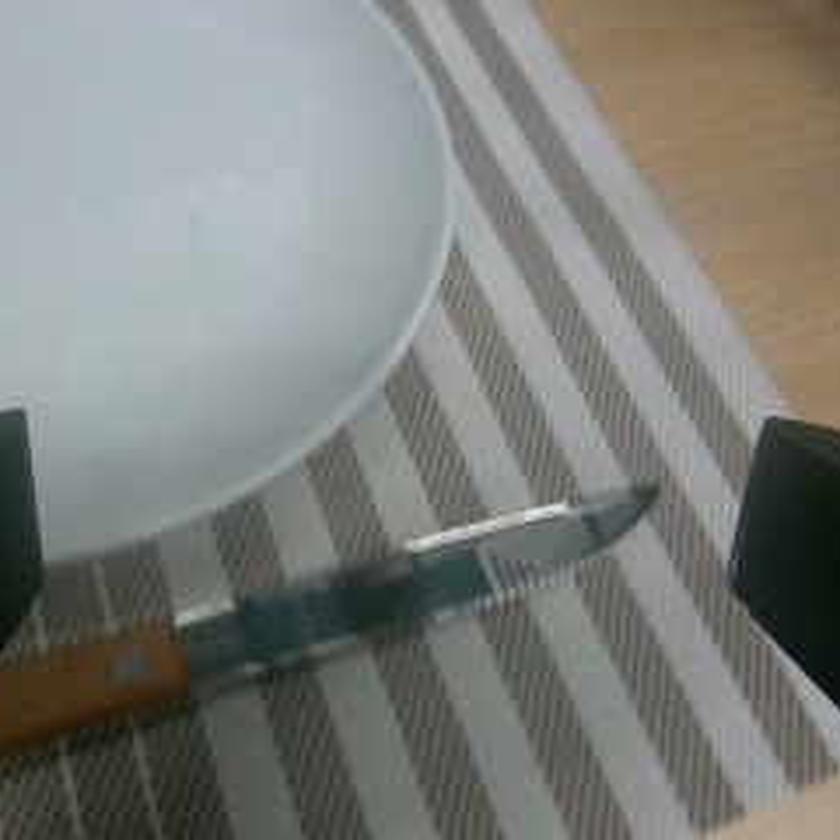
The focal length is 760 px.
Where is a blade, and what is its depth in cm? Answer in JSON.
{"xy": [460, 568], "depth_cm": 15.2}
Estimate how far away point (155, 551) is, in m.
0.151
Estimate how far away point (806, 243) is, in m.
0.206
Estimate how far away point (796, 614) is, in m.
0.080
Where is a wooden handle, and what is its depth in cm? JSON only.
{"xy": [50, 694], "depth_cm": 12.7}
